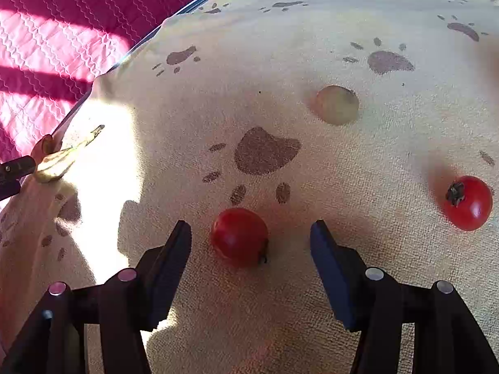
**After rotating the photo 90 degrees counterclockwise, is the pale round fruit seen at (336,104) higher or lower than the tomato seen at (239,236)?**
Higher

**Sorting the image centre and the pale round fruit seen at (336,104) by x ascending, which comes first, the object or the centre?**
The centre

